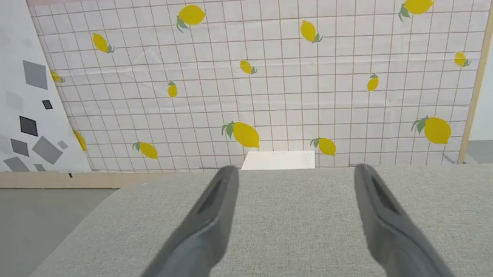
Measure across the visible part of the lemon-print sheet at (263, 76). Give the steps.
Actual size ≈ 120.5 cm
Endpoints: (56, 82), (476, 70)
Apparent size = √((476 − 56)² + (82 − 70)²) = 420 px
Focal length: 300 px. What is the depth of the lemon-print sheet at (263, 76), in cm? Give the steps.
Depth = focal length × actual size ÷ apparent size = 300 × 120.5 ÷ 420 = 86.1 cm
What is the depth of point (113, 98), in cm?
87.7
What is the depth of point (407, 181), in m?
0.38
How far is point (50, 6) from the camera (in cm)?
75.1
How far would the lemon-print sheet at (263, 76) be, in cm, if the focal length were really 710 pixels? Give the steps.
Depth = focal length × actual size ÷ apparent size = 710 × 120.5 ÷ 420 = 203.7 cm
